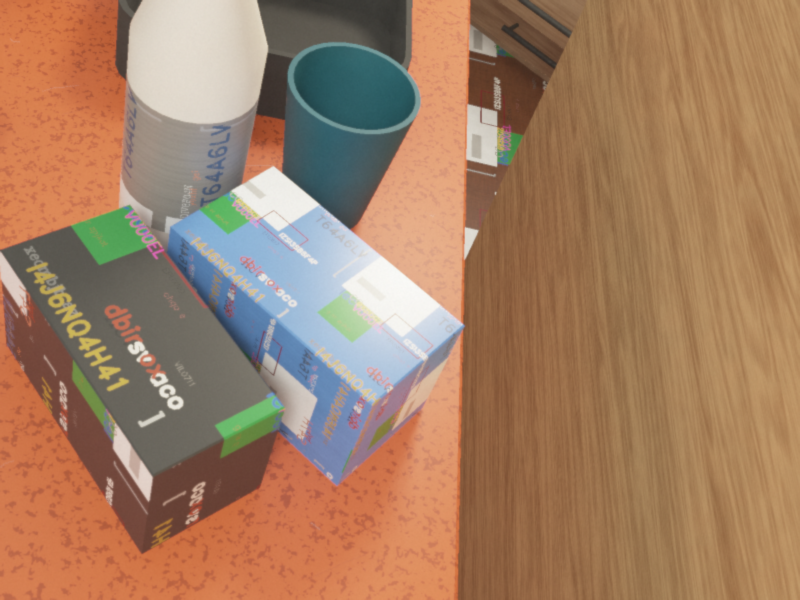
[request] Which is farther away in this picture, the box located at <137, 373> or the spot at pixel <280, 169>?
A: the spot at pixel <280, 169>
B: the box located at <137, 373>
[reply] A: the spot at pixel <280, 169>
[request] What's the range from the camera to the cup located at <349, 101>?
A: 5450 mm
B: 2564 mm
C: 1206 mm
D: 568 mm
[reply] D: 568 mm
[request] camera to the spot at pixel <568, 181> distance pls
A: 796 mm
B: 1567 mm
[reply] A: 796 mm
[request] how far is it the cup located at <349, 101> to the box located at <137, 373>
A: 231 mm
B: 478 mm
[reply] A: 231 mm
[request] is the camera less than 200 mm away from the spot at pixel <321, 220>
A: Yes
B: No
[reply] B: No
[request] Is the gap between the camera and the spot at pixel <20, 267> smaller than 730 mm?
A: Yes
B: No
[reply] A: Yes
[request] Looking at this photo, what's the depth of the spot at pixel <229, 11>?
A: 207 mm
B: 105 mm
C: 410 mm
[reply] C: 410 mm
